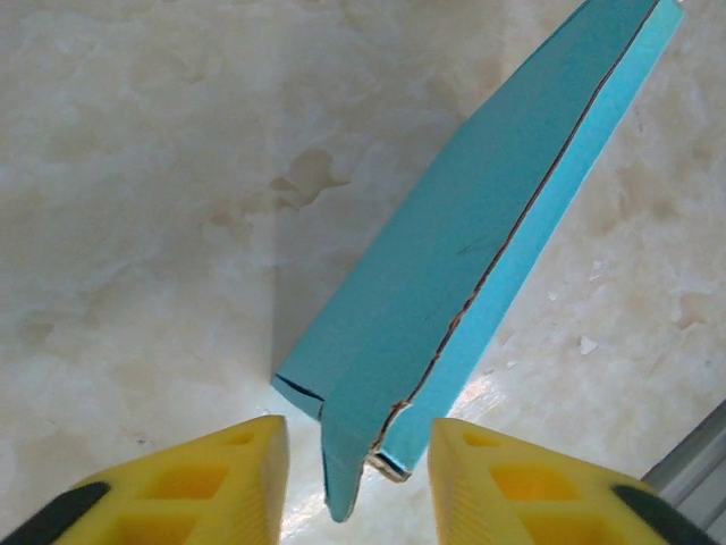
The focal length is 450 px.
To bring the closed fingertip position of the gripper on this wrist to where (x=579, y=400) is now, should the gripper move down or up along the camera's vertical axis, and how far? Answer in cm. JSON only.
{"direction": "down", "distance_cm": 4.8}

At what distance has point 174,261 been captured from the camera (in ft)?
0.723

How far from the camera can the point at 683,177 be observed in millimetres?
351

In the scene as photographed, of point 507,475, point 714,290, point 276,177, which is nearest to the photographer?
point 507,475

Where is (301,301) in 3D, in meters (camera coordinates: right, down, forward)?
(-0.029, 0.013, 0.240)

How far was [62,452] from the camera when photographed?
0.197m

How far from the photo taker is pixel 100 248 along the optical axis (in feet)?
0.690

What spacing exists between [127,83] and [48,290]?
10.8 centimetres

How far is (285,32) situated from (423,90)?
0.295 ft

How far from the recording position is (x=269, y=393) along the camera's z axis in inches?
9.01

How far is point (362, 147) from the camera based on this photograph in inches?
10.28

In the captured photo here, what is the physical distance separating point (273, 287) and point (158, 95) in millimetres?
114

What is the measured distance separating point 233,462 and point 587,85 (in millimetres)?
154

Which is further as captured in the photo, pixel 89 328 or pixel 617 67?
pixel 89 328

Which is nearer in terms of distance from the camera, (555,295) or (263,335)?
(263,335)

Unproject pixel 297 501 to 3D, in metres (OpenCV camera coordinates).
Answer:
(-0.030, 0.115, 0.228)

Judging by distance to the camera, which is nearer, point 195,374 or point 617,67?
point 617,67

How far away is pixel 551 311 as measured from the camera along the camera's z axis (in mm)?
294

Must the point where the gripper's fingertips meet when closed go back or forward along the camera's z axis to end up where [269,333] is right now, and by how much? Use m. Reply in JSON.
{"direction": "forward", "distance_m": 0.138}

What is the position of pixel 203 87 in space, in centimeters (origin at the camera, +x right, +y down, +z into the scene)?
(-8.0, -9.9, 23.4)

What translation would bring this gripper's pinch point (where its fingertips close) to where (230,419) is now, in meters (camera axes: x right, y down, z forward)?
(-0.063, 0.037, 0.128)

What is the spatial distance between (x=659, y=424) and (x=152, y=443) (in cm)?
33.1

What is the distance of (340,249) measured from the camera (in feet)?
0.821

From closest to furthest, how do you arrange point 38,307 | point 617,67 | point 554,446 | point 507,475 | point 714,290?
point 507,475 → point 617,67 → point 38,307 → point 554,446 → point 714,290

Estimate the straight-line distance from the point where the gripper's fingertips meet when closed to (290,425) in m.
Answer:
0.148

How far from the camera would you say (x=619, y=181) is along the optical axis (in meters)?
0.327

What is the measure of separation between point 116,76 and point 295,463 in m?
0.215
